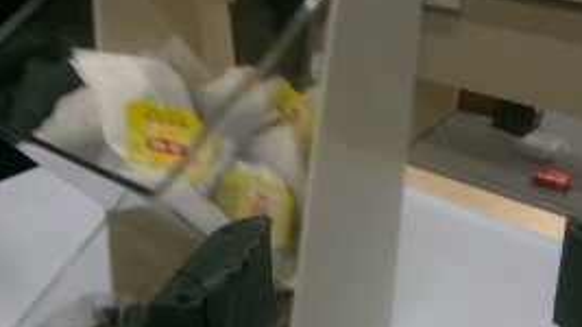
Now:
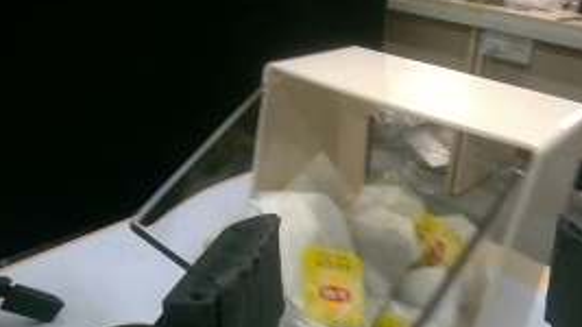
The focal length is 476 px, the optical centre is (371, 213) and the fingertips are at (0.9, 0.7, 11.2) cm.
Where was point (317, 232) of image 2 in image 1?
[146, 89]
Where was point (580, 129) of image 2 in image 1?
out of view
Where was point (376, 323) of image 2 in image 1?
[220, 180]
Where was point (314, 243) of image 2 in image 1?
[143, 98]
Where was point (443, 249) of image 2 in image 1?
[298, 116]
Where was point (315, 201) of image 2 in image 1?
[149, 65]
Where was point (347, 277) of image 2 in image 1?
[182, 133]
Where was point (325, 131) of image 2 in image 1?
[181, 16]
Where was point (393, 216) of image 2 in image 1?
[241, 84]
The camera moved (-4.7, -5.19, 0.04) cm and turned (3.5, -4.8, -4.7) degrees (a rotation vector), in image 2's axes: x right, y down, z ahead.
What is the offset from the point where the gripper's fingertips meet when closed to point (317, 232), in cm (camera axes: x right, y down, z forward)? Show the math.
Match in image 1: (146, 89)
Lens distortion: small
With the camera's turn undone = (146, 89) rotated by (-3.5, 4.8, 4.7) degrees = (205, 108)
Disparity in y = 108 - 232 = -124 px
Pixels from centre = 108 - 213 = -105 px
Depth = (focal length * move down - pixels from centre * move ahead) / disparity = (476 * (-5.19) - (-105) * 0.04) / (-124) = (-2470.44 - (-4.2)) / (-124) = -2466.24 / (-124) = 19.9 cm
Right of the camera = (x - centre x) * depth / focal length = (317 - 371) * 19.9 / 476 = -2.3 cm
Down from the camera = (y - centre y) * depth / focal length = (232 - 213) * 19.9 / 476 = 0.8 cm
Offset = (right, down, depth) - fingertips = (-2.3, 0.8, 19.9) - (0.9, 0.7, 11.2) = (-3.2, 0.1, 8.7) cm
If I closed now, would that point be between the fingertips? no
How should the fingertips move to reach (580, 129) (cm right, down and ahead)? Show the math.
Match in image 1: out of view, so can't triangulate
Depth: about 19.4 cm
Right of the camera = (x - centre x) * depth / focal length = (580 - 371) * 19.4 / 476 = 8.5 cm
Down from the camera = (y - centre y) * depth / focal length = (129 - 213) * 19.4 / 476 = -3.4 cm
Offset = (right, down, depth) - fingertips = (8.5, -3.4, 19.4) - (0.9, 0.7, 11.2) = (7.6, -4.1, 8.2) cm
If I closed now, would that point be between the fingertips? no
